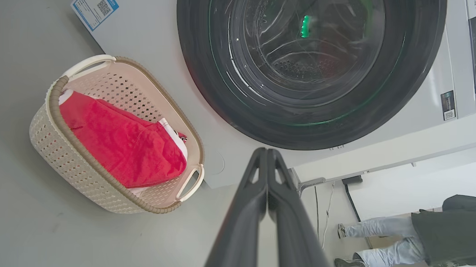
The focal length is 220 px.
Question: If the washing machine at 315,58 were knocked straight sideways toward the closer of the photo's left and right edges, which edge would it head for, left or right?
Answer: right

Question: If each half of the frame held a separate inventory, which half's inventory, right or left, would be missing the washing machine at 315,58?
Answer: left

